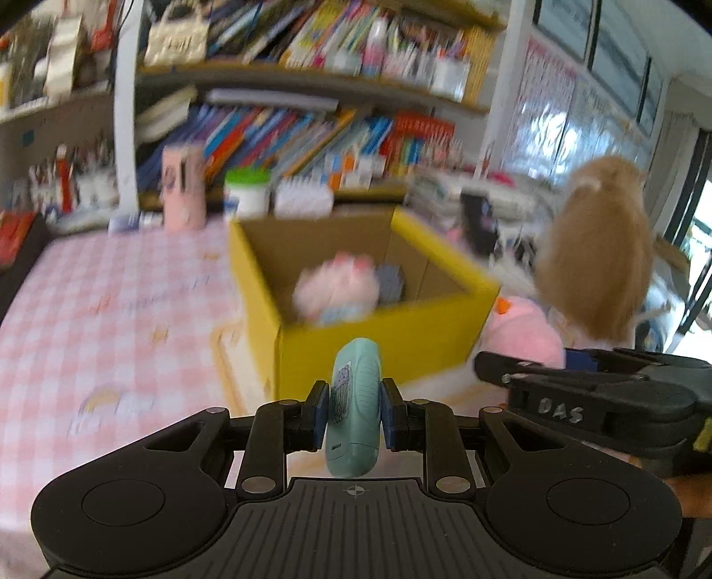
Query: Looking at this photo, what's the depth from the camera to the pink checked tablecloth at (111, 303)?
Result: 37.6 cm
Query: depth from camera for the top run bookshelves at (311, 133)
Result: 72.0 cm
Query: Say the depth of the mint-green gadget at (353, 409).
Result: 12.5 cm
